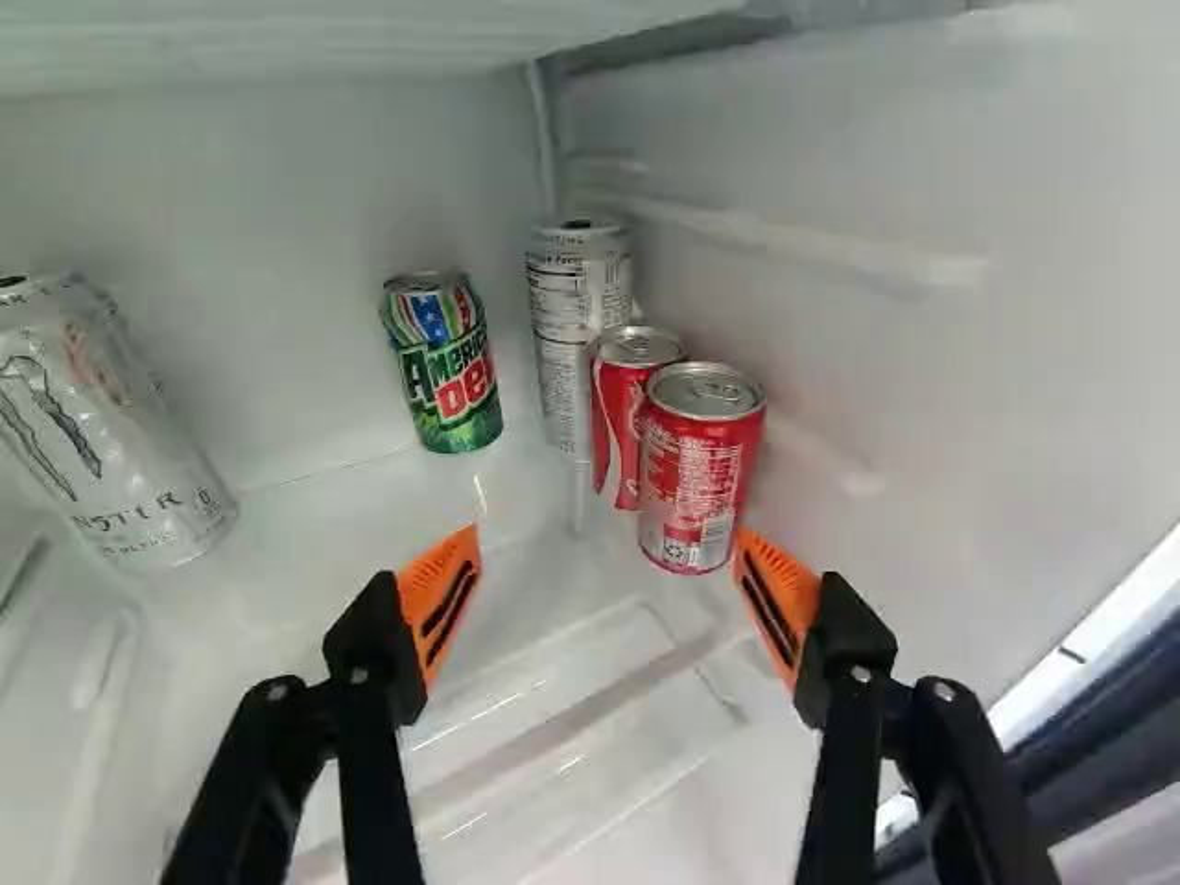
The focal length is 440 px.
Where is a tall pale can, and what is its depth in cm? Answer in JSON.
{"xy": [566, 306], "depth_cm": 25.4}
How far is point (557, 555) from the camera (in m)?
0.46
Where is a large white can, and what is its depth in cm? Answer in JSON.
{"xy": [117, 434], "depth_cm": 20.3}
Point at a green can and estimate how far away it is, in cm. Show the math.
Pixel: (445, 367)
Edges: (399, 369), (490, 353)
Span in the image = sqrt((490 - 399)^2 + (369 - 353)^2) = 92 px
Real span ≈ 6.0 cm
Depth = focal length * real span / span in the image = 440 * 6.0 / 92 = 28.7 cm
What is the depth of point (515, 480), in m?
0.41
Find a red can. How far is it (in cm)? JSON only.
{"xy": [699, 472], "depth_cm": 19.8}
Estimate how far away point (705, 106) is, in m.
0.20
